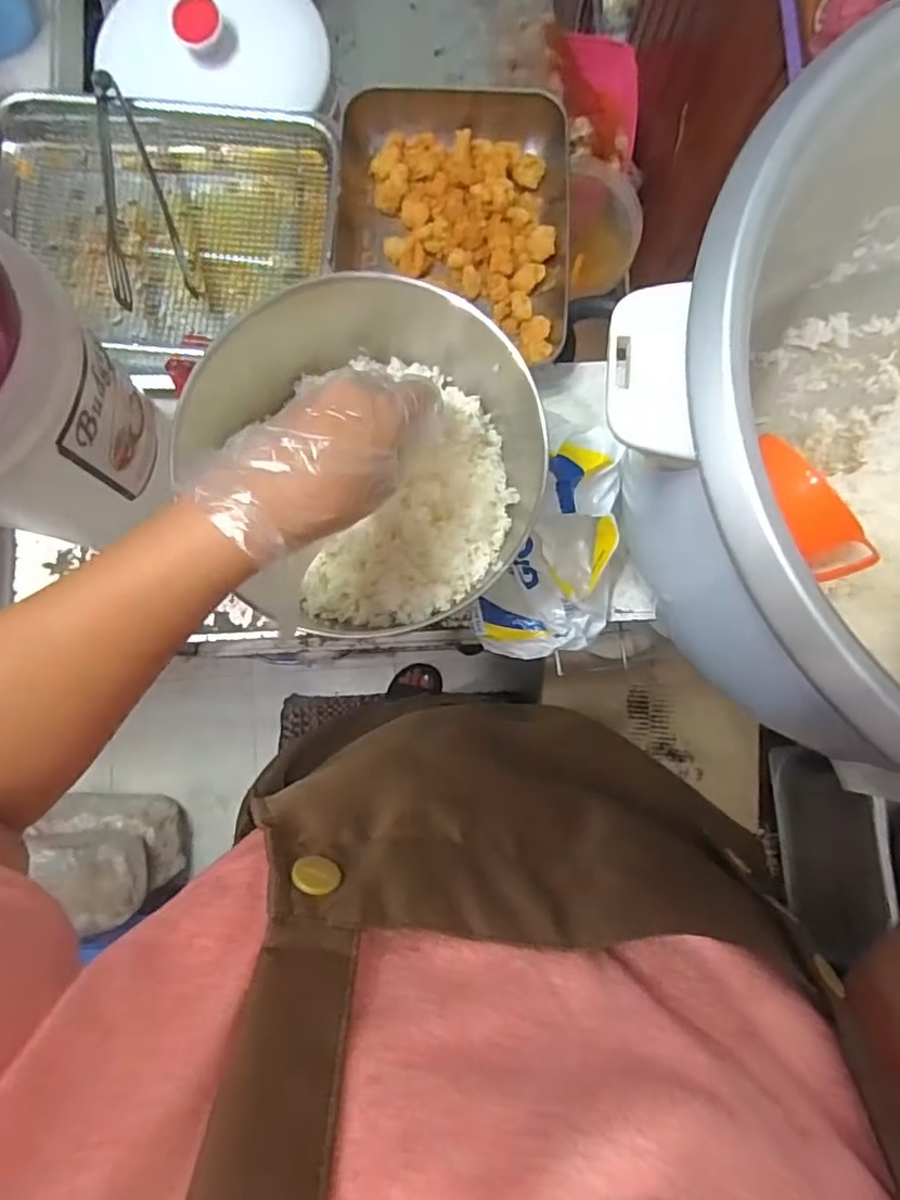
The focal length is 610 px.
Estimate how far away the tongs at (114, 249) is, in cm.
51.8
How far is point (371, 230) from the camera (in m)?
0.512
